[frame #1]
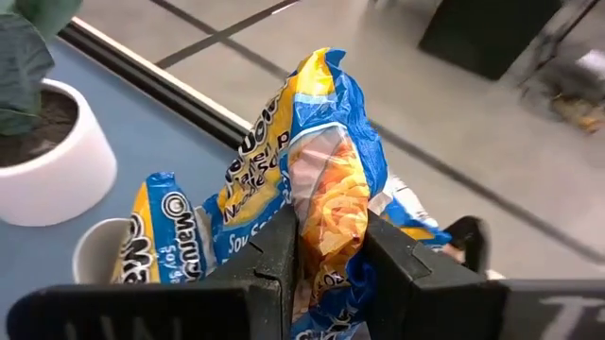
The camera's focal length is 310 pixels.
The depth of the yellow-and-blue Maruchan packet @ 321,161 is 10 centimetres.
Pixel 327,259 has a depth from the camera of 9 centimetres.
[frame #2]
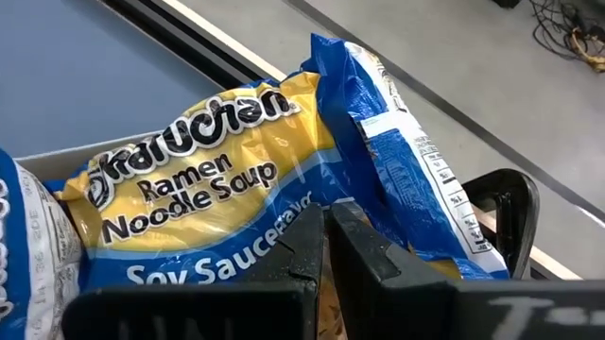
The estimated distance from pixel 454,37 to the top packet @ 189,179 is 191 centimetres.
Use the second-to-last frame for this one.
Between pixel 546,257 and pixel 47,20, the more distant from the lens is pixel 546,257.
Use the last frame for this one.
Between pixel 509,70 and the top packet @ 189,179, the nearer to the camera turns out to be the top packet @ 189,179.
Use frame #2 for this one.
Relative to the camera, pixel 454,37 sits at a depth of 165 centimetres.
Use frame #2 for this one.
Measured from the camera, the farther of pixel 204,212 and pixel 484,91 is pixel 484,91.
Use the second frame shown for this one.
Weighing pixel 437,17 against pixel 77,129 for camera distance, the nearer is pixel 77,129.
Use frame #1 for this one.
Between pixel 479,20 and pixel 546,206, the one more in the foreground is pixel 546,206.
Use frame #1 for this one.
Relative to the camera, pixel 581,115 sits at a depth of 208 centimetres.
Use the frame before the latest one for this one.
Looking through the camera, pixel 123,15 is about 191 centimetres away.
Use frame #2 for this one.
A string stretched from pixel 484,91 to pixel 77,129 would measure 179 centimetres.
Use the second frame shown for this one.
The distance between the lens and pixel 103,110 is 19 centimetres.
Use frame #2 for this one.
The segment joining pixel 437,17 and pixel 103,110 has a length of 190 centimetres.
